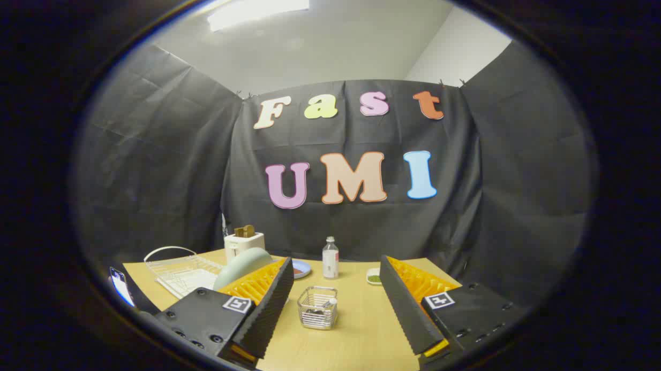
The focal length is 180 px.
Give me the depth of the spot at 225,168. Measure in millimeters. 1109
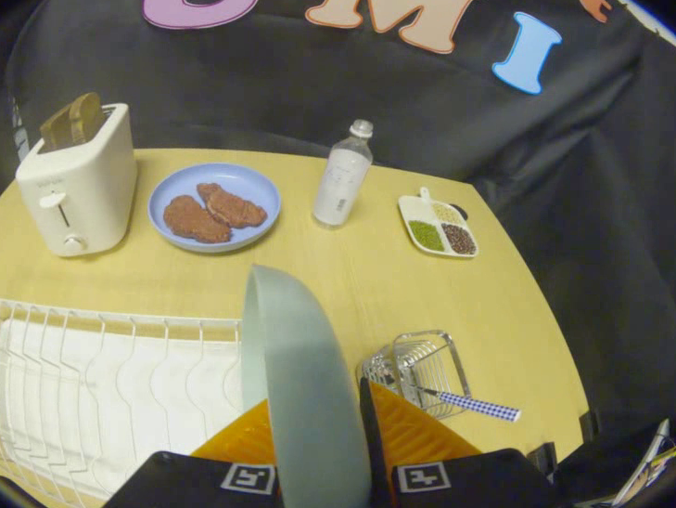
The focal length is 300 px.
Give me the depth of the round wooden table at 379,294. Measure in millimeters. 422
